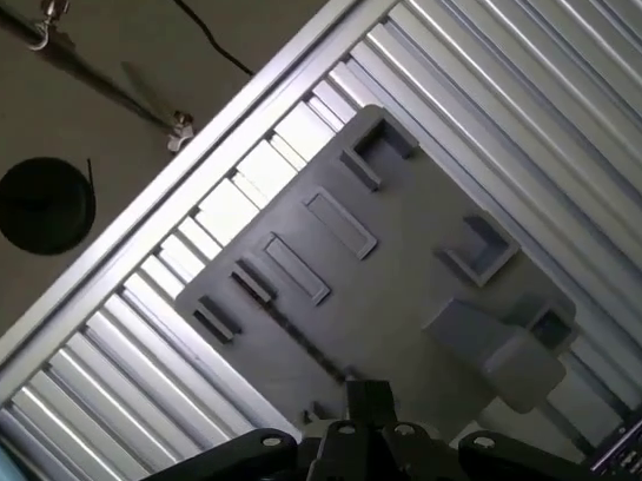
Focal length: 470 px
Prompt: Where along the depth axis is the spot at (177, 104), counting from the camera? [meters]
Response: Estimated at 1.146 m.

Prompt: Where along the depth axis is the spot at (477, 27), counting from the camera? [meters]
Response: Estimated at 0.342 m.

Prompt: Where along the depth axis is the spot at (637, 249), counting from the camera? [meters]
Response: Estimated at 0.339 m.

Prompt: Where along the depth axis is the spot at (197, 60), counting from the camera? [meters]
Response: Estimated at 1.146 m.

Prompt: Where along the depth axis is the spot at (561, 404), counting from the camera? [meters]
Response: Estimated at 0.339 m.

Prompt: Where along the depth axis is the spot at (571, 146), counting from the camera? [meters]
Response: Estimated at 0.340 m.

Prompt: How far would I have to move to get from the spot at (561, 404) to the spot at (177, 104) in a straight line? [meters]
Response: The distance is about 1.067 m.

